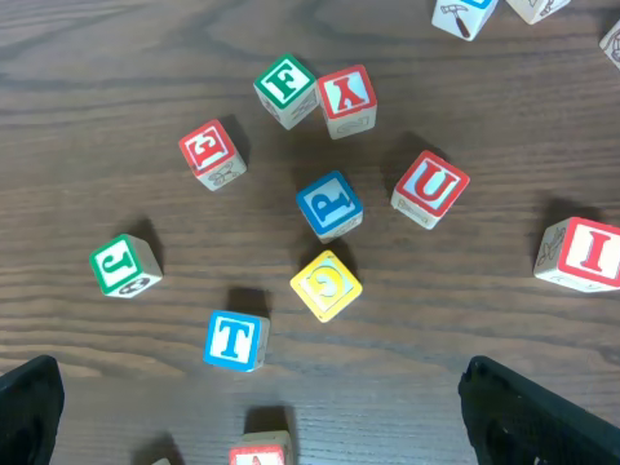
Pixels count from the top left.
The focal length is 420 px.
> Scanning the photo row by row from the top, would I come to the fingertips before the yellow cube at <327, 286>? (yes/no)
No.
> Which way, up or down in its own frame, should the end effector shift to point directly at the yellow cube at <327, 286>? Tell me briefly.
Move the gripper down.
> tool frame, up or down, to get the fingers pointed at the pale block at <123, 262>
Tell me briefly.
Shift down.
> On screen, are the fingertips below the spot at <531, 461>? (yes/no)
No.
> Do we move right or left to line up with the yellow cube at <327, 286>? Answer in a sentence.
Measured against the claw, the yellow cube at <327, 286> lies right.
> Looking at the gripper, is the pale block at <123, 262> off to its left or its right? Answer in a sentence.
To grasp the pale block at <123, 262>, the jaws have to slide left.
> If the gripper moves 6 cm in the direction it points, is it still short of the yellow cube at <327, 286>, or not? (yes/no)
yes
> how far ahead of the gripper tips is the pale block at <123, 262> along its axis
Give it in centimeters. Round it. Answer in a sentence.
In the gripper's forward direction, the gap from the tips to the pale block at <123, 262> measures 16 cm.
